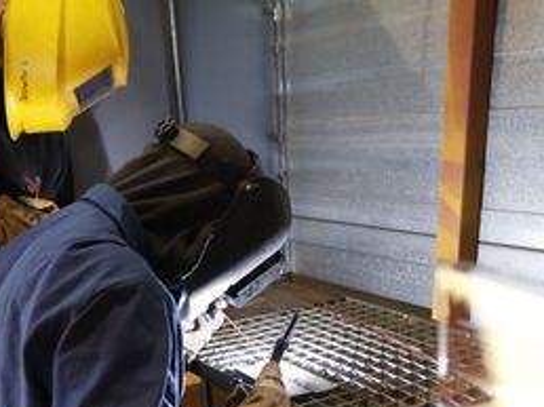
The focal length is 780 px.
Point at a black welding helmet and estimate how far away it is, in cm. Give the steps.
Position in the image: (207, 216)
Opposite edges: (161, 123), (249, 298)
Size in the image = √((249 - 161)² + (298 - 123)²) = 196 px
Real size ≈ 31.3 cm
Depth = focal length · real size / size in the image = 780 · 31.3 / 196 = 124.6 cm
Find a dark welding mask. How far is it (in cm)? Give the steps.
Position in the image: (235, 230)
Opposite edges: (205, 140), (241, 304)
Size in the image = √((241 - 205)² + (304 - 140)²) = 168 px
Real size ≈ 27.6 cm
Depth = focal length · real size / size in the image = 780 · 27.6 / 168 = 128.1 cm
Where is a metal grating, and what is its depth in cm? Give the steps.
Position in the image: (359, 367)
Opposite edges: (214, 336), (486, 395)
Size in the image = √((486 - 214)² + (395 - 336)²) = 278 px
Real size ≈ 52.7 cm
Depth = focal length · real size / size in the image = 780 · 52.7 / 278 = 147.9 cm
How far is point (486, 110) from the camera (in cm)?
162.3
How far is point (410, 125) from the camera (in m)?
1.891
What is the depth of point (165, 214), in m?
1.236
